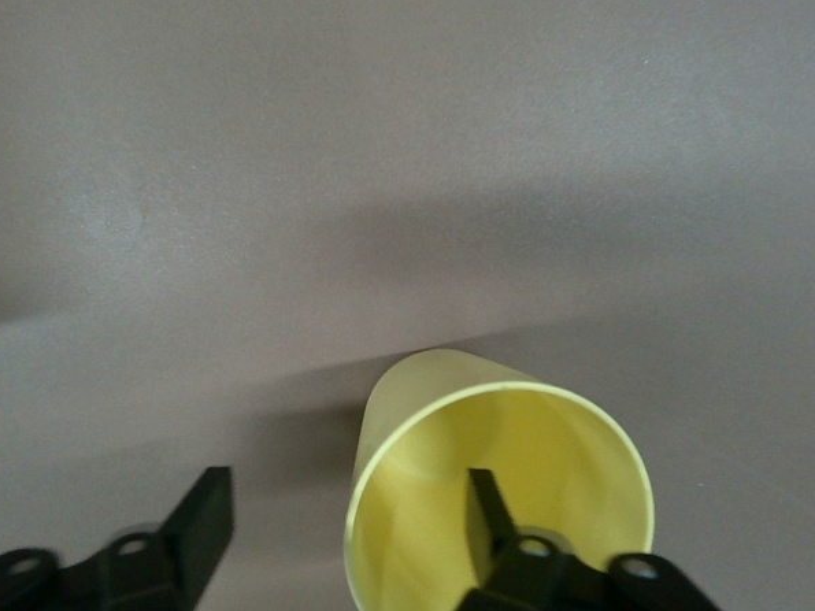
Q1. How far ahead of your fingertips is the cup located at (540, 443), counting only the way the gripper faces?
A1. 0.02 metres

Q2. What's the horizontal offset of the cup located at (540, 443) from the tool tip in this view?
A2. right: 0.06 metres

